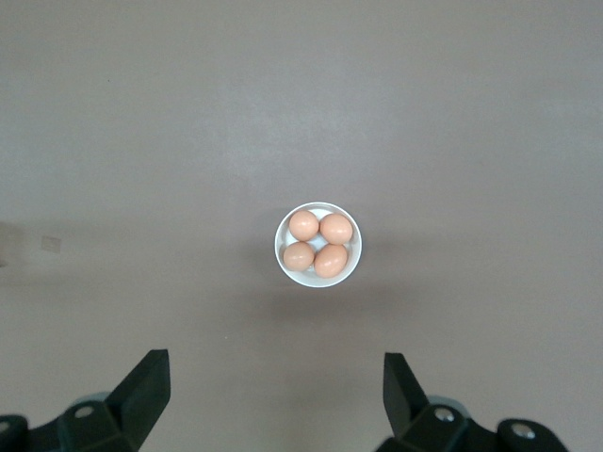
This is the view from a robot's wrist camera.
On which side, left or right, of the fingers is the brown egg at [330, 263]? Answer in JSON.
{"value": "right"}
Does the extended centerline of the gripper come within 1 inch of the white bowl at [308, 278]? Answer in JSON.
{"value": false}
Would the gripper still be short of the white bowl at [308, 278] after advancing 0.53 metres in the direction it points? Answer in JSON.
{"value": false}
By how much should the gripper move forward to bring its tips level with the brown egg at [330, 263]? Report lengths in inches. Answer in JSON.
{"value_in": 13.3}
